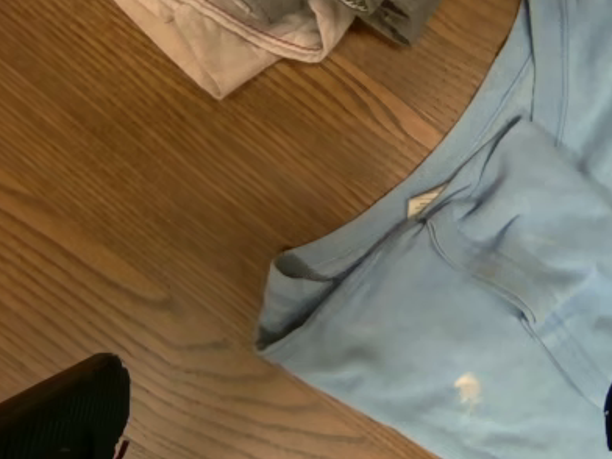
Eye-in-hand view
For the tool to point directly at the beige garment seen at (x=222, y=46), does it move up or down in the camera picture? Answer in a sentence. The gripper, to aim squarely at the beige garment, must move in the image up.
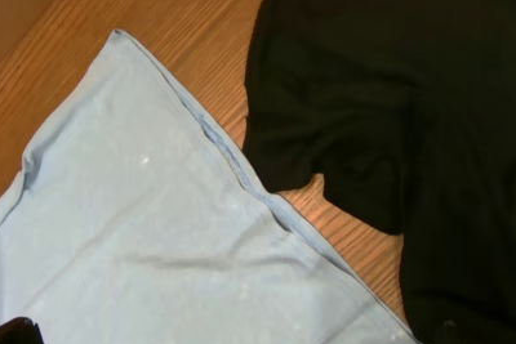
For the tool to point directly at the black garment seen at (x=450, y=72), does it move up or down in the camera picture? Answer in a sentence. The gripper, to aim squarely at the black garment seen at (x=450, y=72), must move in the image up.
